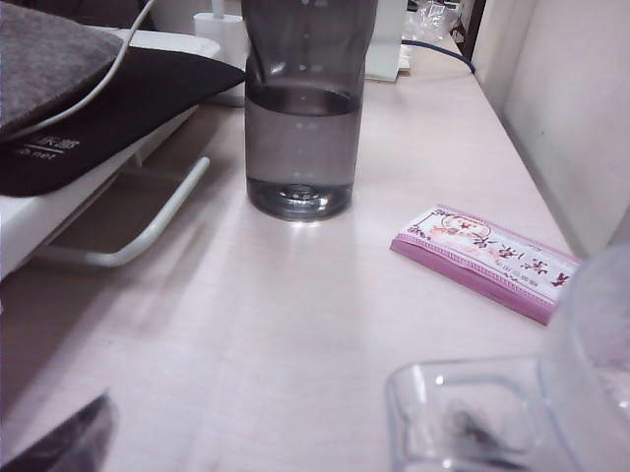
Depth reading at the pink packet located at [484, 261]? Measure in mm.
~241 millimeters
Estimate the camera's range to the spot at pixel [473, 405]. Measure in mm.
~177 millimeters
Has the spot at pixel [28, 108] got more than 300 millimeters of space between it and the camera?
nope
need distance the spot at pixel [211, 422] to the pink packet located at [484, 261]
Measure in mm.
~159 millimeters
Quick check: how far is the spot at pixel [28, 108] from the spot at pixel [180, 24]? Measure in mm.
~335 millimeters
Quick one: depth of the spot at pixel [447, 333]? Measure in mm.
~209 millimeters
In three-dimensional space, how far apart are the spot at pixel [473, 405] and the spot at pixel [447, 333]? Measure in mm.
~38 millimeters
